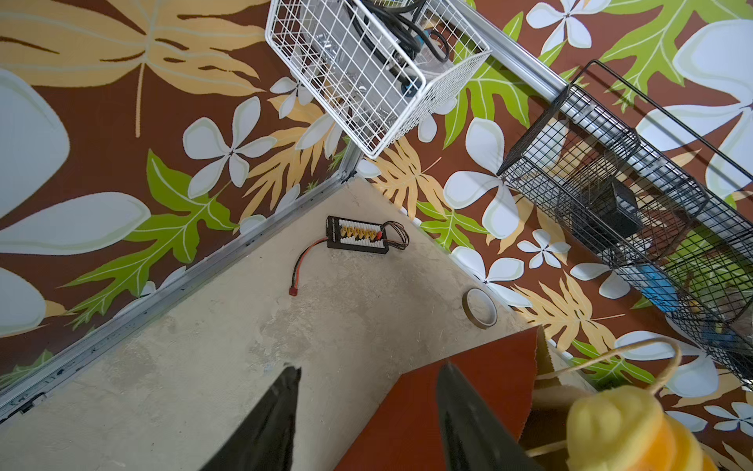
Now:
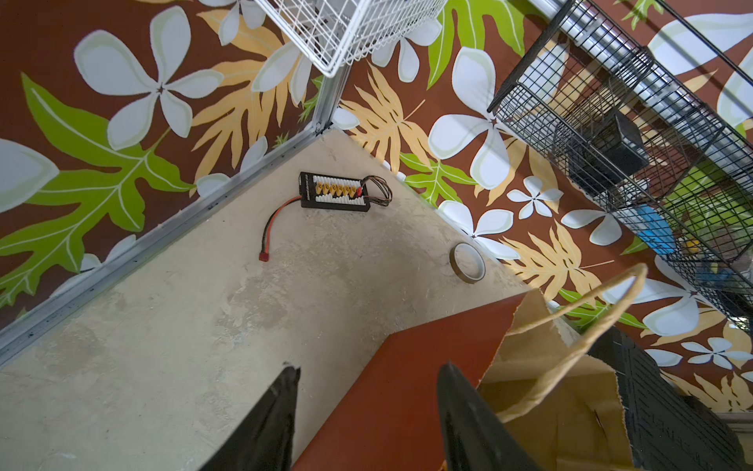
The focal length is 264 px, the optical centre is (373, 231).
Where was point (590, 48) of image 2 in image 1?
[586, 126]
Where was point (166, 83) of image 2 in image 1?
[235, 148]
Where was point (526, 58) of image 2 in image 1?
[531, 130]
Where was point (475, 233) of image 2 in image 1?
[488, 279]
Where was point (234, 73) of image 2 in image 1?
[285, 137]
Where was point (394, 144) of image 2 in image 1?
[411, 193]
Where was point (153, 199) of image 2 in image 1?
[206, 236]
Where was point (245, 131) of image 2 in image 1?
[284, 180]
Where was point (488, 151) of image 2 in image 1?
[498, 204]
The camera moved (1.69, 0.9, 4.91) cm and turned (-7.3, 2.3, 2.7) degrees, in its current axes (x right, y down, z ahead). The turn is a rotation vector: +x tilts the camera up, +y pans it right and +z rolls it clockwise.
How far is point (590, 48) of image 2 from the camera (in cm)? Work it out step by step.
Match in image 1: (586, 126)
Lens distortion: small, but non-square pixels can throw off triangulation
Estimated depth: about 36.6 cm
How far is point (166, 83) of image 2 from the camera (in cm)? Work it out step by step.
Match in image 1: (235, 148)
Lens distortion: small, but non-square pixels can throw off triangulation
Estimated depth: about 27.8 cm
